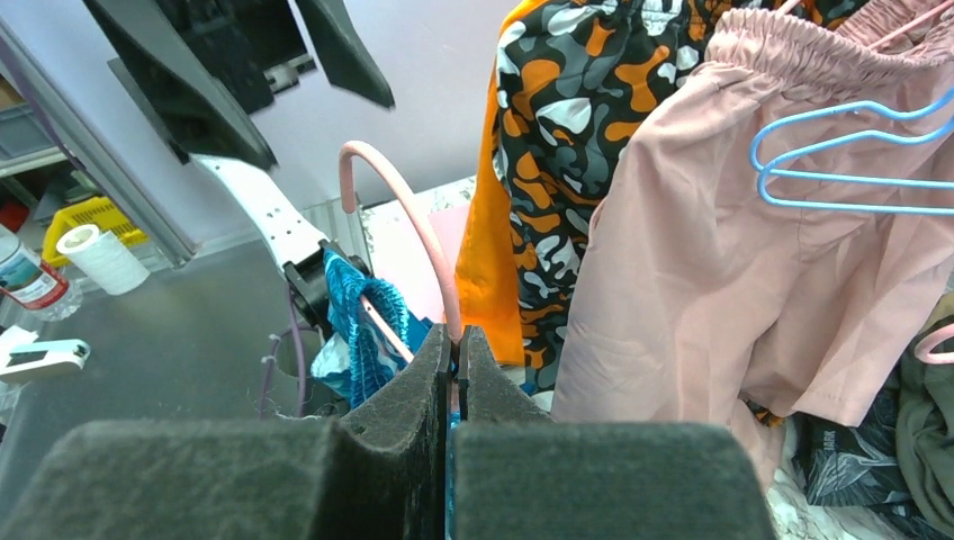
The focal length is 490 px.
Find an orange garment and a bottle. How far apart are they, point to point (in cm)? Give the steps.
Orange garment: at (492, 314), depth ≈ 60.2 cm
Bottle: at (34, 286), depth ≈ 68.7 cm
Difference across the image ≈ 65.1 cm
Depth difference = 68.7 - 60.2 = 8.5 cm
Straight-line distance = sqrt(difference across the image^2 + depth difference^2) = sqrt(65.1^2 + 8.5^2) = 65.7 cm
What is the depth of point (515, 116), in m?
0.38
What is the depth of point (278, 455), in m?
0.03
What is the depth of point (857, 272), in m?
0.44
